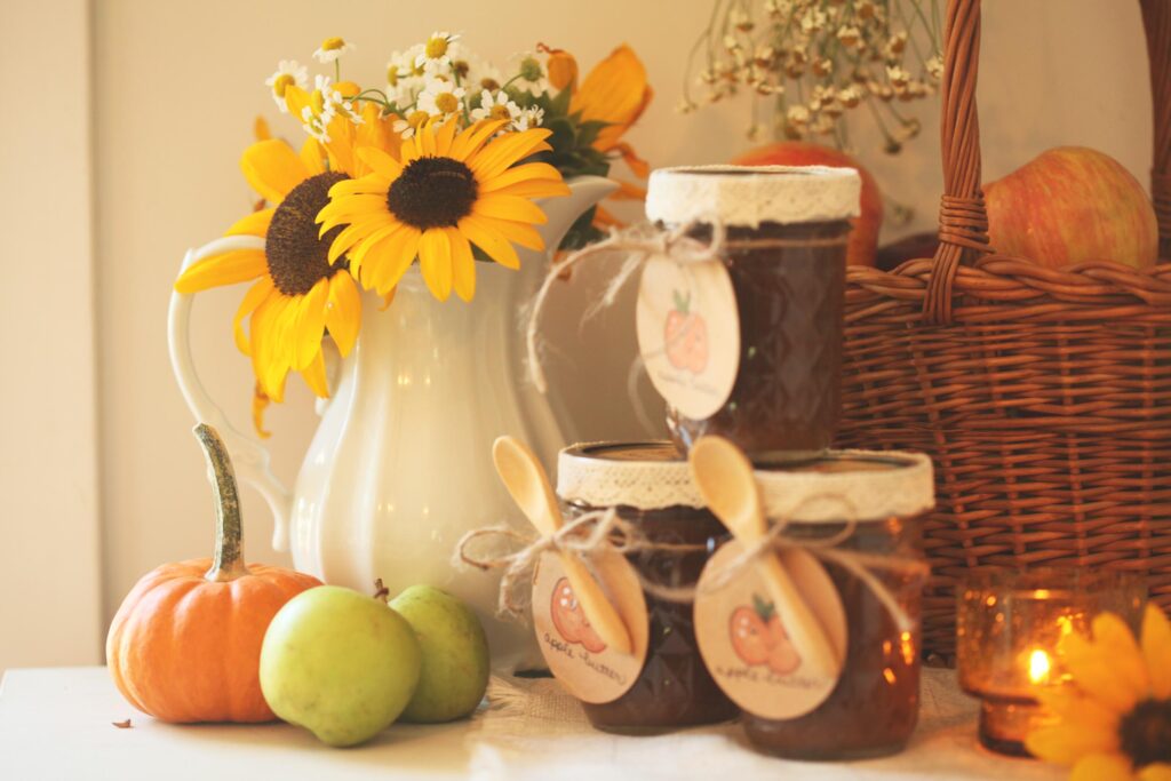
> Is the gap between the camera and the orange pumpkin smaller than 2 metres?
yep
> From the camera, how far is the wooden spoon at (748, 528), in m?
0.813 metres
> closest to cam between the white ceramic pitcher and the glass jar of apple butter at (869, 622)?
the glass jar of apple butter
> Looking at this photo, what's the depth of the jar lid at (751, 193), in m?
0.822 metres
